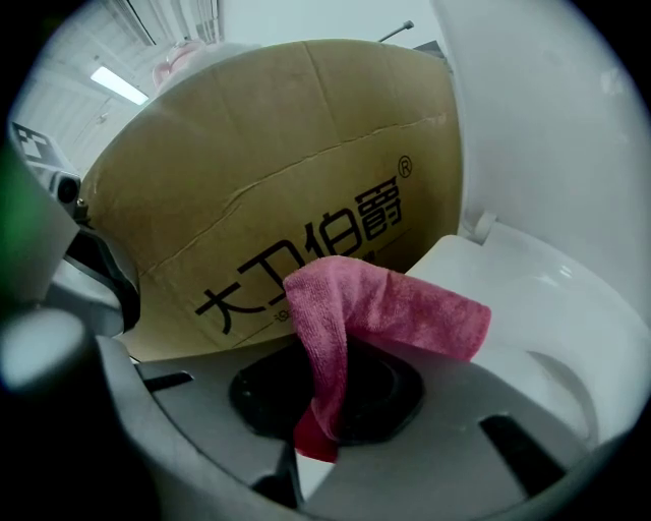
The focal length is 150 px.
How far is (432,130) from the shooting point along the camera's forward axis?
0.193 metres

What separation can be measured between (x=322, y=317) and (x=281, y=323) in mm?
185

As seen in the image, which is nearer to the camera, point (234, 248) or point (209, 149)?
point (209, 149)

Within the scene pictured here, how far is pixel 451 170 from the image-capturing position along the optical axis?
10.00 inches

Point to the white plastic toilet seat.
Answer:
(539, 296)

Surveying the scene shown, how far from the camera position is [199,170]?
10.6 cm

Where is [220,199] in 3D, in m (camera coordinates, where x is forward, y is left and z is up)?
(0.129, 0.108, 0.055)

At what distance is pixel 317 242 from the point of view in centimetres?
20.0

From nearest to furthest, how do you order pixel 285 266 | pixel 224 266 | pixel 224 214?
1. pixel 224 214
2. pixel 224 266
3. pixel 285 266

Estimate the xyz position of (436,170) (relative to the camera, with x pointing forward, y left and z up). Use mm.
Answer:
(236, -205, 163)

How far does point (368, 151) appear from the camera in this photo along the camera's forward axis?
0.562ft

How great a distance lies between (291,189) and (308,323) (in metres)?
0.136

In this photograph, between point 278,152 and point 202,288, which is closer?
point 278,152

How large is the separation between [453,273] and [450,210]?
0.302 m

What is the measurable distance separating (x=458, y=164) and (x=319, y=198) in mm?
345

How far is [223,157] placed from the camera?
0.112 meters

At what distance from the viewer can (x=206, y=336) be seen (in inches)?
7.17

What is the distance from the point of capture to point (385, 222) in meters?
0.234
